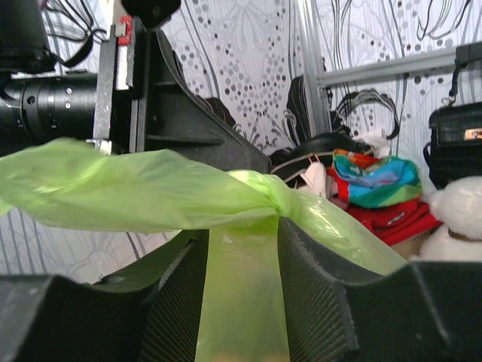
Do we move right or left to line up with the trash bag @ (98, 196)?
Left.
